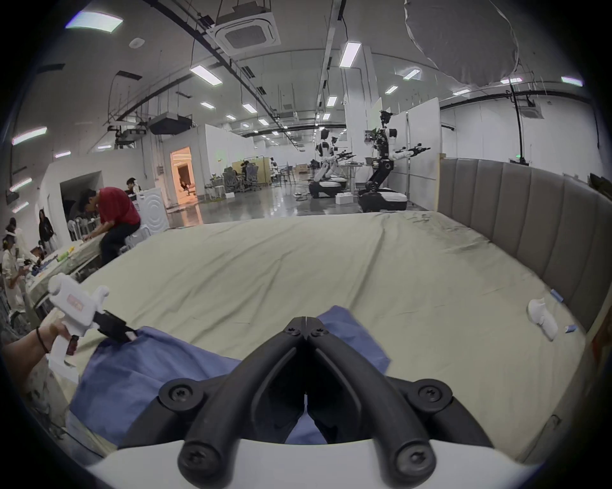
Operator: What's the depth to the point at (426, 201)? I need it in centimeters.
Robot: 245.8 cm
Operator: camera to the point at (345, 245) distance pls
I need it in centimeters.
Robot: 61.8 cm
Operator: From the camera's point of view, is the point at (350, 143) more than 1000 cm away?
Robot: no
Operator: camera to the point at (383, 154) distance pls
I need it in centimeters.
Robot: 218.9 cm
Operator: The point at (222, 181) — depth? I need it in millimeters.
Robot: 6122 mm
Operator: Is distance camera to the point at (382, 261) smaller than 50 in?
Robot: yes
